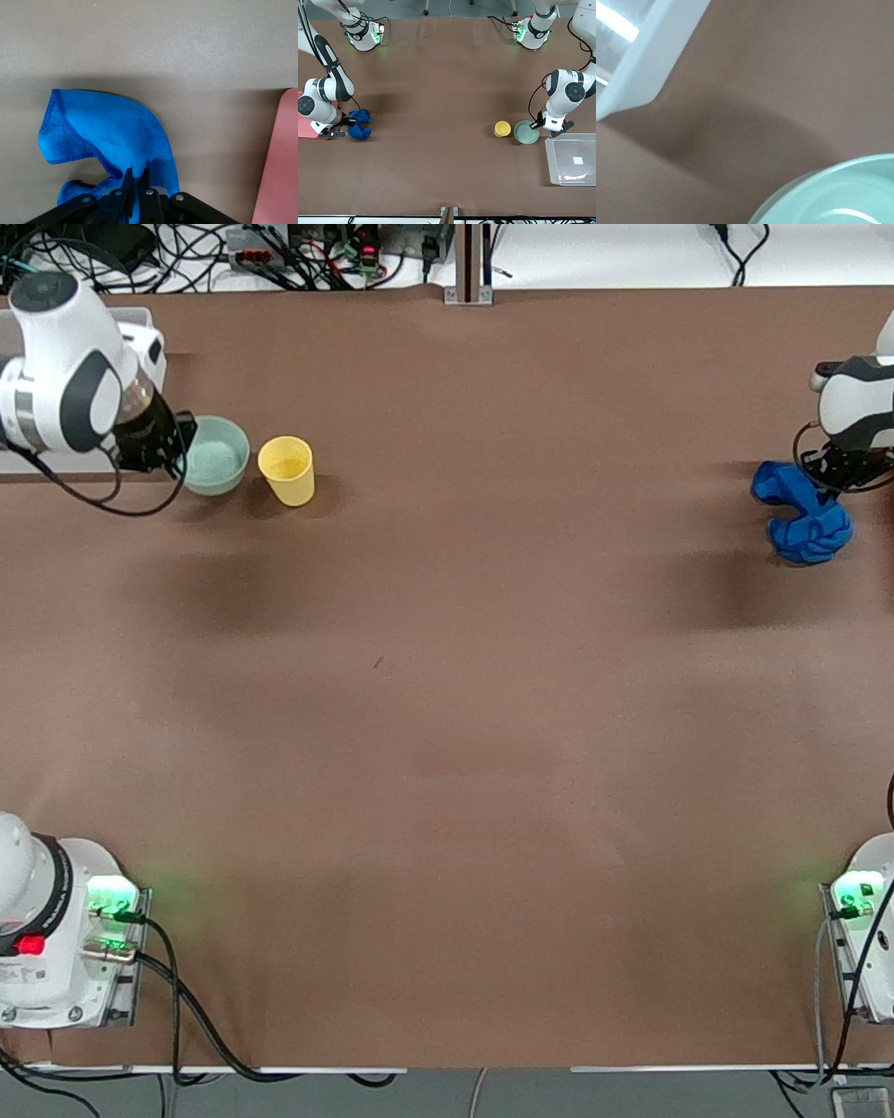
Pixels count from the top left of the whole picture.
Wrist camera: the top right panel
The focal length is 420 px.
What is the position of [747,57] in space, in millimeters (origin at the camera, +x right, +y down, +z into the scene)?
(1, -28, 223)

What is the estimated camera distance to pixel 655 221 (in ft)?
0.716

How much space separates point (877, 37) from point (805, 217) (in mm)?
107

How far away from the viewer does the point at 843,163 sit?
13.7 centimetres

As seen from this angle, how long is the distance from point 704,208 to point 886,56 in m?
0.126

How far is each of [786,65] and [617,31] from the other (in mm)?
88

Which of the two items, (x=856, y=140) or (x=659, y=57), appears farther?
(x=856, y=140)

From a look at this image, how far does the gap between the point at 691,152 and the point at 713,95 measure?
1.27 inches

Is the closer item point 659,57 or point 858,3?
point 659,57

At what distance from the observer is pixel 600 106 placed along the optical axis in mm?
116

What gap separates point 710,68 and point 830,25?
0.218 ft

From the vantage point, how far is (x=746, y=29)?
0.224 metres

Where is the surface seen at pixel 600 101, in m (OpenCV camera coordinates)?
(-0.039, -0.002, 0.116)

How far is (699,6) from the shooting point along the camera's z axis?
0.640ft

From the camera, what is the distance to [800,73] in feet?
0.734

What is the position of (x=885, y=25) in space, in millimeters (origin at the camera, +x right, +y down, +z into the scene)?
(74, -45, 226)

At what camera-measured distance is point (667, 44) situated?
0.541 ft

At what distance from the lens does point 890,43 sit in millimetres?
226

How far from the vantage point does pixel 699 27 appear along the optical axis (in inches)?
8.74
